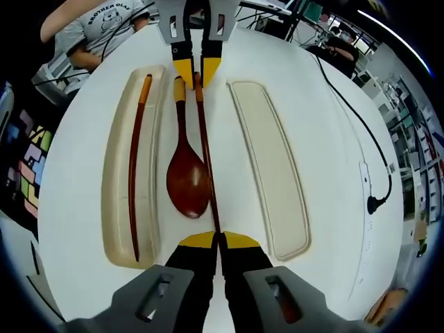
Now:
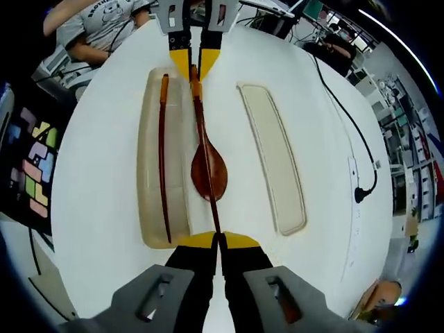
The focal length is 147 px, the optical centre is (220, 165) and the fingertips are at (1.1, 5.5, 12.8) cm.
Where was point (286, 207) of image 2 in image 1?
[285, 224]
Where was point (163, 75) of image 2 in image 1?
[146, 75]
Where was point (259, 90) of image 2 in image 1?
[253, 86]
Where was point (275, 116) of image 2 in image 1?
[272, 114]
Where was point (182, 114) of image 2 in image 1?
[161, 115]
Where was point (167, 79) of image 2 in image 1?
[150, 79]
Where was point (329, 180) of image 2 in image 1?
[338, 189]
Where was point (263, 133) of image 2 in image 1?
[255, 131]
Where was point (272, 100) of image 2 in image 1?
[268, 96]
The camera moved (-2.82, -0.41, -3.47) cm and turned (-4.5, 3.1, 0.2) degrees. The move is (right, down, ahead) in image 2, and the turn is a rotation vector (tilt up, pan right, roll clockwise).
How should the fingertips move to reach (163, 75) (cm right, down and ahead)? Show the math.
Match in image 1: (146, 75)
Lens distortion: too large to triangulate
Depth ≈ 18.4 cm
Right of the camera ≈ -8.9 cm
Down from the camera ≈ -14.1 cm
From the fingertips = (right, down, depth) - fingertips = (-8.9, -14.1, 18.4) - (1.1, 5.5, 12.8) = (-10.0, -19.6, 5.6) cm
Between the fingers? no
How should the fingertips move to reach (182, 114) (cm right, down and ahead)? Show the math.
Match in image 1: (161, 115)
Lens distortion: too large to triangulate
Depth ≈ 17.9 cm
Right of the camera ≈ -5.0 cm
Down from the camera ≈ -6.8 cm
From the fingertips = (right, down, depth) - fingertips = (-5.0, -6.8, 17.9) - (1.1, 5.5, 12.8) = (-6.1, -12.3, 5.1) cm
Between the fingers? no
